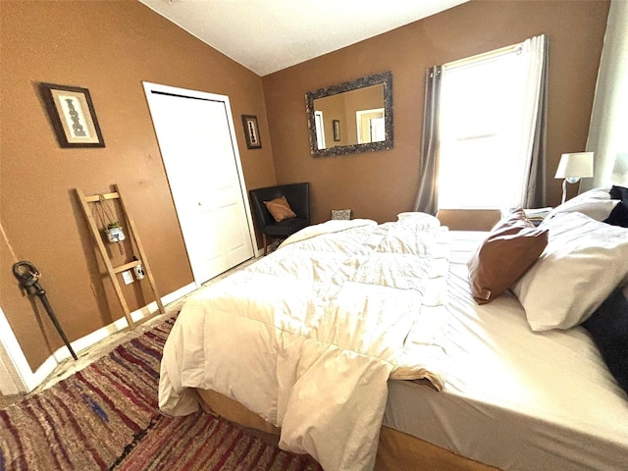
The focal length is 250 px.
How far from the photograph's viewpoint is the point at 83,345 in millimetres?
1973

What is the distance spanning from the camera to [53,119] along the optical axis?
1797 millimetres

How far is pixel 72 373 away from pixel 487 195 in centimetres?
399

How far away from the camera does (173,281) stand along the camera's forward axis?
262 cm

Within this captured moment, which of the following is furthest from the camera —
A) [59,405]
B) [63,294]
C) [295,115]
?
[295,115]

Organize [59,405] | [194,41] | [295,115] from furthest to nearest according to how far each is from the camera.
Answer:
[295,115] > [194,41] > [59,405]

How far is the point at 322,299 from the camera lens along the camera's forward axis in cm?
112

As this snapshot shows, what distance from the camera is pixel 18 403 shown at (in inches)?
59.7

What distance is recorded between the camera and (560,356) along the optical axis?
0.75 meters

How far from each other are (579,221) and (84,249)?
3.11 m

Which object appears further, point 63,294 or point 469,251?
point 63,294

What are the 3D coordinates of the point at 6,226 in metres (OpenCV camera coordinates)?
(-1.97, -0.06, 1.60)

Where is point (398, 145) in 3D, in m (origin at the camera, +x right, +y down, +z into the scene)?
(1.03, -1.09, 3.03)

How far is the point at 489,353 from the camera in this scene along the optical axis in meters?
0.81

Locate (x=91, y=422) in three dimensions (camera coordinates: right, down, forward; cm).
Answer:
(-120, 101, 134)

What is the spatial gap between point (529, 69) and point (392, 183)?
1565 millimetres

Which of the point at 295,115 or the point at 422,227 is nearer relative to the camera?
the point at 422,227

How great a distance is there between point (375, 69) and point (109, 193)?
3027 mm

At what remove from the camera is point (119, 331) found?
2180 mm

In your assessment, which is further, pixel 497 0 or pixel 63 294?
pixel 497 0

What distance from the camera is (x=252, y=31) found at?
105 inches

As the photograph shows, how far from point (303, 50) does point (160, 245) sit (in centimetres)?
280

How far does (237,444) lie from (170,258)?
1.96 metres
